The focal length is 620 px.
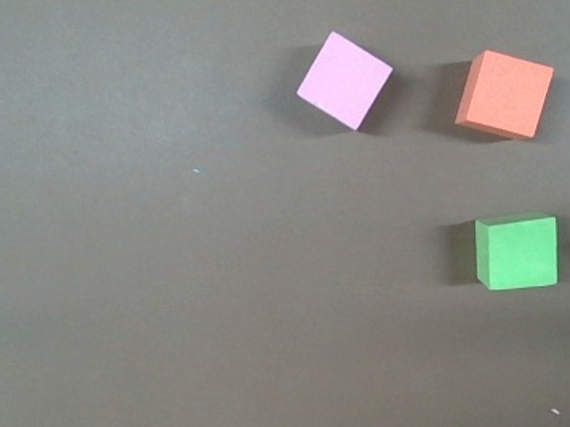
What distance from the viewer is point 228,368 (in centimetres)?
63.1

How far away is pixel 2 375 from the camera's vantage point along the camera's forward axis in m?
0.656

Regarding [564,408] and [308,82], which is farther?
[564,408]

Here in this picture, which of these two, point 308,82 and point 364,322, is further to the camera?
point 364,322

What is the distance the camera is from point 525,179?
1.920ft

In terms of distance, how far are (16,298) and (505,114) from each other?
506 mm

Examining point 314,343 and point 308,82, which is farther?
point 314,343

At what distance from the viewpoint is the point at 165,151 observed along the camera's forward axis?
2.022 feet

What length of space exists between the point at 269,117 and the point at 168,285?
0.638ft

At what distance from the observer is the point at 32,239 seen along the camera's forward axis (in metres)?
0.638

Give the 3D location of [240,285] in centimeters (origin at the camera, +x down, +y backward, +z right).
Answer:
(7.3, -62.2, -4.3)

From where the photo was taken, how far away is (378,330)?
0.612 metres

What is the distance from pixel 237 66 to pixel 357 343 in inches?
11.53

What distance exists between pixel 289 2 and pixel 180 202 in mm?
214

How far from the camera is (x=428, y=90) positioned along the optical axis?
587 mm

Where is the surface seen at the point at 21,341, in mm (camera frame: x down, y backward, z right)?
(133, -650, -272)

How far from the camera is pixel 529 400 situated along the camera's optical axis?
60.4cm

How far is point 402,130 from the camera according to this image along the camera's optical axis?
593 millimetres

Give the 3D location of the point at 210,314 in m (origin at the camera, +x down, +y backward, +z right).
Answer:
(0.102, -0.628, -0.074)

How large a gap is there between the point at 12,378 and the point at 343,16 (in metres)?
0.496

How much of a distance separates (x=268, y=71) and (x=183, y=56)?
3.19 inches
